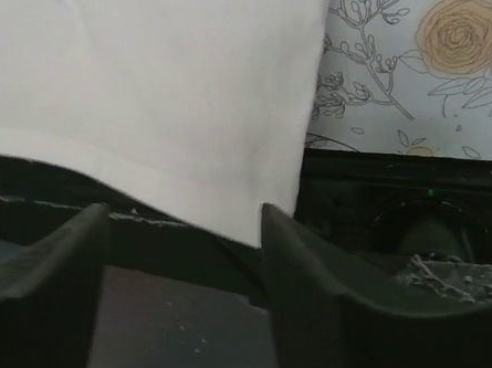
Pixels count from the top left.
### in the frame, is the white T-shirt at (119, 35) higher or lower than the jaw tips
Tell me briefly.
In the frame, the white T-shirt at (119, 35) appears higher than the jaw tips.

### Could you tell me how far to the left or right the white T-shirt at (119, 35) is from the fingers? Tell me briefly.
Roughly 44 mm left.

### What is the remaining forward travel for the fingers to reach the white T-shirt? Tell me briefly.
Looks like 162 mm.

